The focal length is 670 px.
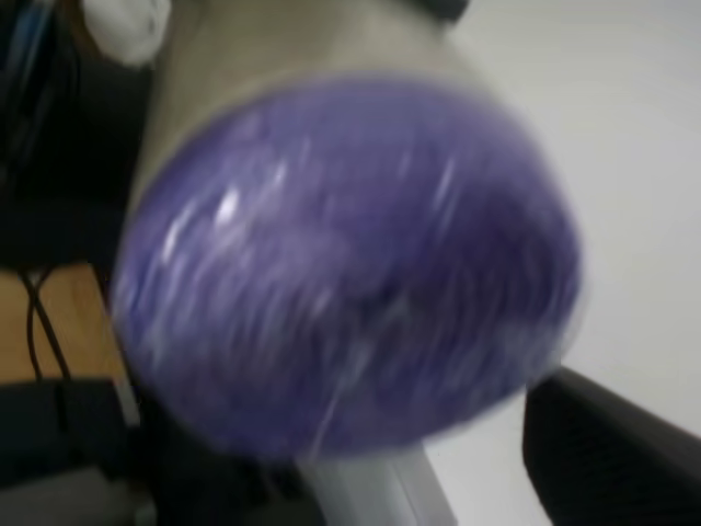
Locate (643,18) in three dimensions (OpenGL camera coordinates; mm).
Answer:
(149, 134, -352)

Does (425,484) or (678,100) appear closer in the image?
(678,100)

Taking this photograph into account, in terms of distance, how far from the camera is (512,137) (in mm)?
380

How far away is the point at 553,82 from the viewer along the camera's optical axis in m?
0.374

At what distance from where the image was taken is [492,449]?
0.380 meters

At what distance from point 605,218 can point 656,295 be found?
1.86 inches

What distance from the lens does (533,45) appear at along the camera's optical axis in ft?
1.247

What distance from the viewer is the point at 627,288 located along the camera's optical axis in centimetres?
34.8

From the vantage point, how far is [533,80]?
1.244 feet

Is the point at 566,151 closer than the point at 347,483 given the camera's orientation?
Yes

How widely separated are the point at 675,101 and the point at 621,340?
4.87 inches

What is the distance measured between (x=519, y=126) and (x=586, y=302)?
106mm

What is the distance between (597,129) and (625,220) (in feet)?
0.169

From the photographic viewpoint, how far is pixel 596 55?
36.3cm

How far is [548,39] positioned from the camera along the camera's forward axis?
376mm

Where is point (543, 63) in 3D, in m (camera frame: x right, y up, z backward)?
(0.104, 0.119, -0.377)

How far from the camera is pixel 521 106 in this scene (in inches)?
15.06

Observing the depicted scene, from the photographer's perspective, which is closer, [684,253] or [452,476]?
[684,253]

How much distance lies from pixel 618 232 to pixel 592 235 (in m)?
0.013

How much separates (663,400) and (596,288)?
64 millimetres

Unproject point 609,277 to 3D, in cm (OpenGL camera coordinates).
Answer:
(13.2, -0.1, -35.3)
